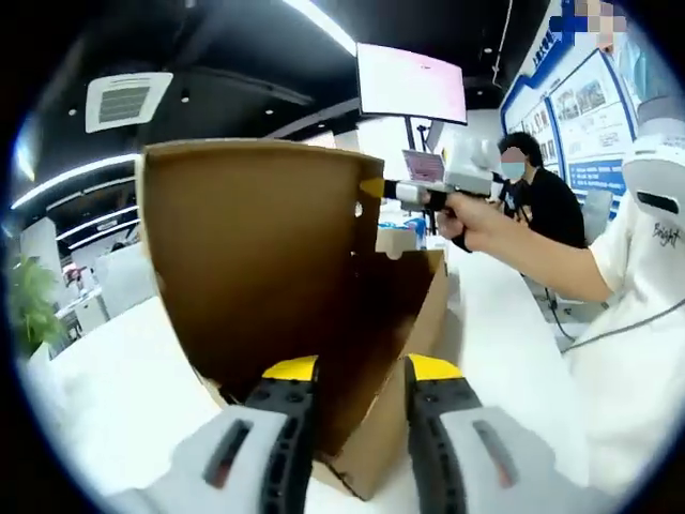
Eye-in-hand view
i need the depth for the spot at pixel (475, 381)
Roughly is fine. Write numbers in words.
Eighteen centimetres.
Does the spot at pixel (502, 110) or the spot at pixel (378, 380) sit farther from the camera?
The spot at pixel (502, 110).
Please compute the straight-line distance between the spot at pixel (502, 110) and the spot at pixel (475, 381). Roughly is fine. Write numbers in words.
Five hundred two centimetres.
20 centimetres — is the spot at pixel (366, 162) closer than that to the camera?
No.
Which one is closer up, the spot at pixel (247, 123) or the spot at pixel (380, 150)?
The spot at pixel (247, 123).
